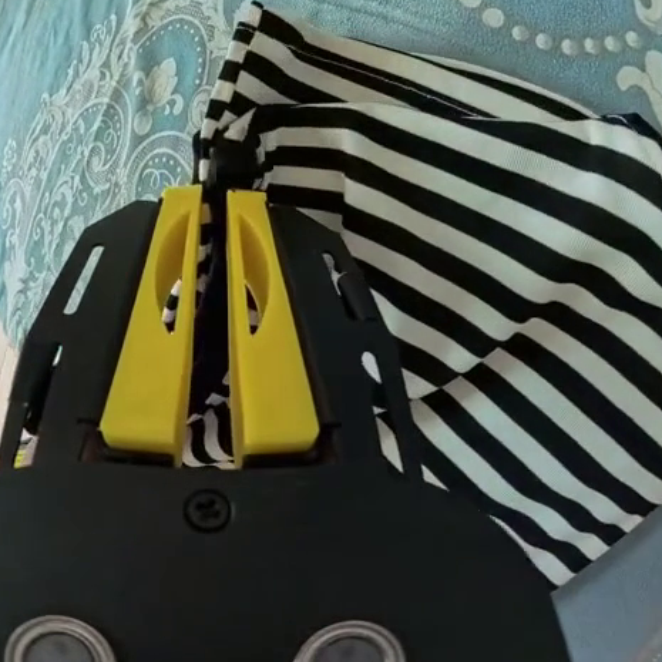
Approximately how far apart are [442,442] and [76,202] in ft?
1.023

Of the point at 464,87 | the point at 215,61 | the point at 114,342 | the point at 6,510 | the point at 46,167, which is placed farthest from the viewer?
the point at 46,167

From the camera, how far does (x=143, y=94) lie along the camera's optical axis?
22.7 cm

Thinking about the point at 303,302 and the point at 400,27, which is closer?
the point at 303,302

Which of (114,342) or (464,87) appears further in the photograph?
(464,87)

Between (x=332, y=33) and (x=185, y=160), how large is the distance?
4.68 inches

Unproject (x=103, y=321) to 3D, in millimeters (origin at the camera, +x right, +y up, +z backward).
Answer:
(-44, 0, -71)

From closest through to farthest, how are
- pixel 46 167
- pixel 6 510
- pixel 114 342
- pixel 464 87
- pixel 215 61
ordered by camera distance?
pixel 6 510 < pixel 114 342 < pixel 464 87 < pixel 215 61 < pixel 46 167

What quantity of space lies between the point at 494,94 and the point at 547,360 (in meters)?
0.106

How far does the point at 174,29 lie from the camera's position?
0.208 m

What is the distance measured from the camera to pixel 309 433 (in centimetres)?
7.1

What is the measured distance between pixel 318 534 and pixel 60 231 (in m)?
0.342

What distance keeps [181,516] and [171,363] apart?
0.029 metres

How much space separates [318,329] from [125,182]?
0.238m

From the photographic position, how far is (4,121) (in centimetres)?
31.6

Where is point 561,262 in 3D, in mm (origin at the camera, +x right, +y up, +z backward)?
(87, 19, -141)

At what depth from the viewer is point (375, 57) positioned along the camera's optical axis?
0.156m

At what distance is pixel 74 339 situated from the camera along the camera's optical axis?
0.067m

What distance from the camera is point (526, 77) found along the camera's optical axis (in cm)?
14.6

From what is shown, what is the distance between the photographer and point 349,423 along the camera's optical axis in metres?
0.073

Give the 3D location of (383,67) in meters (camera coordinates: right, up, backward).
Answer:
(0.030, 0.114, -0.156)

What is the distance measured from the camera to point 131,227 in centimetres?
8.7

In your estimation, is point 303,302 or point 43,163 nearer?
point 303,302
